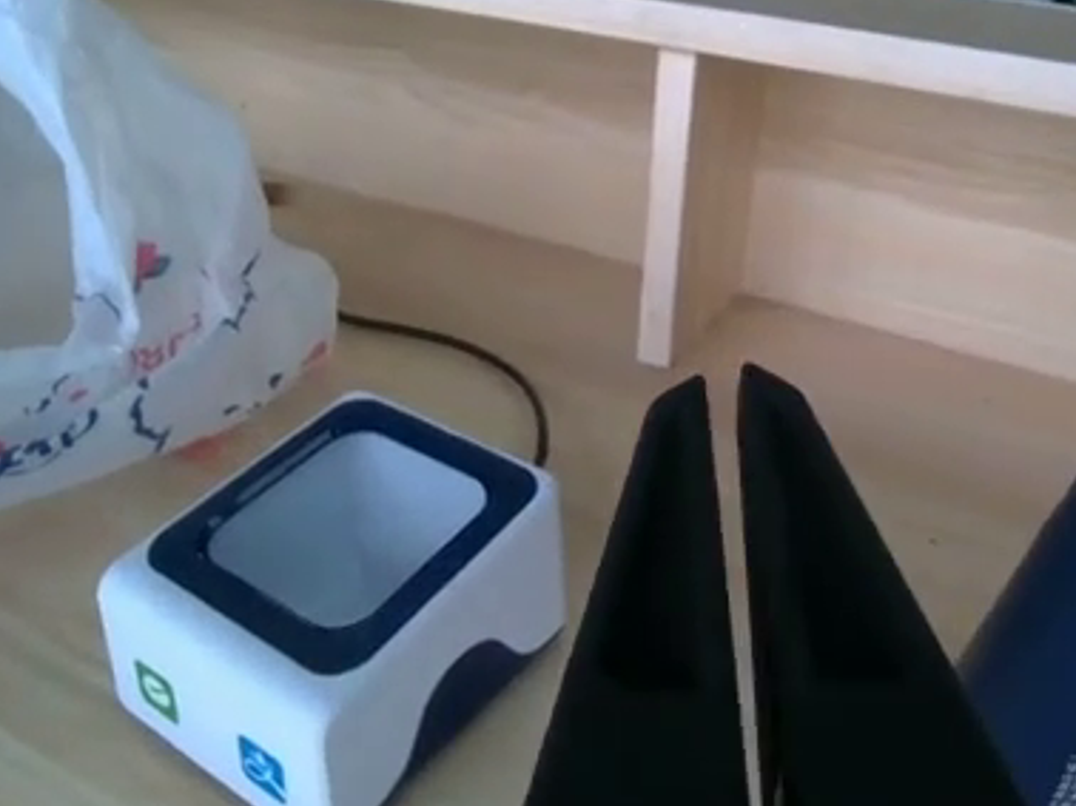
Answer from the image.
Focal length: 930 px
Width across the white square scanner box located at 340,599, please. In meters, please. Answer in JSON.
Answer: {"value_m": 0.121}
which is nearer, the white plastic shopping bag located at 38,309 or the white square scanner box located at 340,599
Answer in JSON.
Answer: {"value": "white square scanner box"}
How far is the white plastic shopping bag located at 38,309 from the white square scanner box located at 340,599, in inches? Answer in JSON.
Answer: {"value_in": 12.7}
